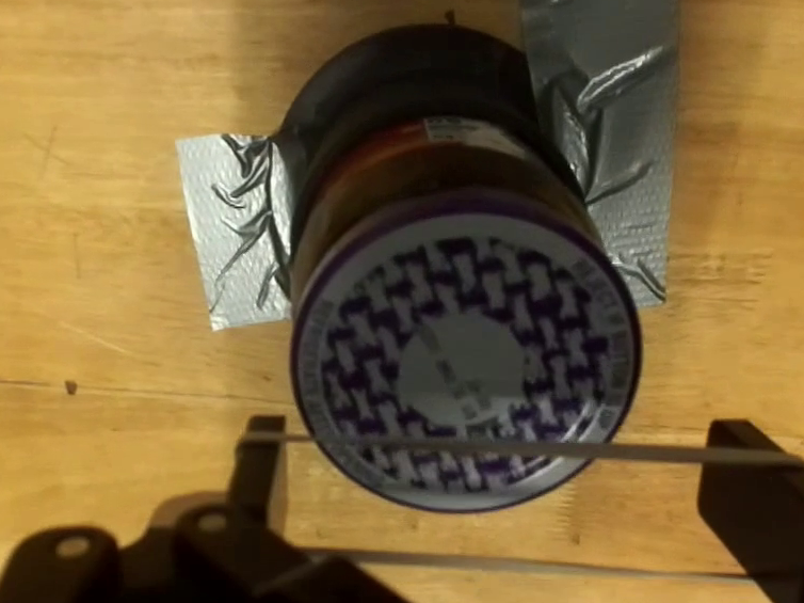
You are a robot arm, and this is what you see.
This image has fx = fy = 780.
Query: How wide must the gripper open to fit around the lid?
(A) 105 mm
(B) 64 mm
(C) 171 mm
Result: B
